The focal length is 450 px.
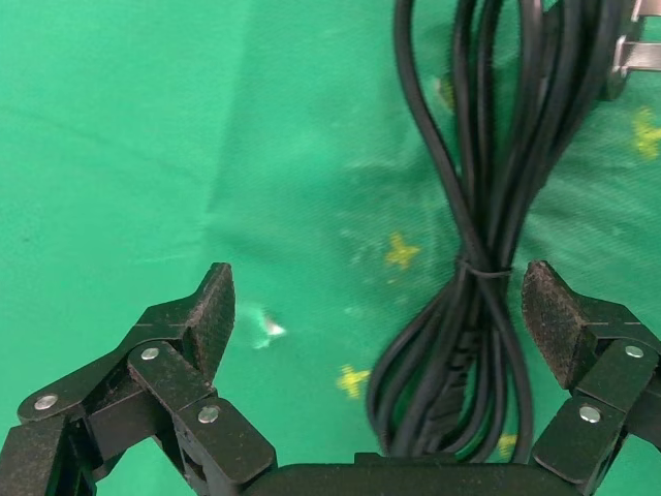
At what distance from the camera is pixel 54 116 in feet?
0.66

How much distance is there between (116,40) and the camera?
18.3cm

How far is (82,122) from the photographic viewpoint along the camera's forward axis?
0.642 feet

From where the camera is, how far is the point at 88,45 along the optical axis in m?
0.19

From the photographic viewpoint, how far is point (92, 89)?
7.52 inches

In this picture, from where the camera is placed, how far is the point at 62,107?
19.7cm
